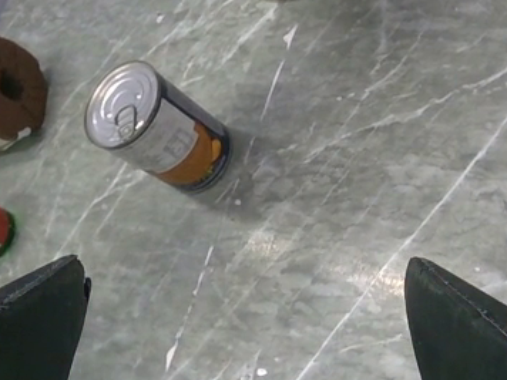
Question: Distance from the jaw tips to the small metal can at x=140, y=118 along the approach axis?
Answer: 231 mm.

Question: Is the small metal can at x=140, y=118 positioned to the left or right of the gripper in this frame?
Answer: Left.

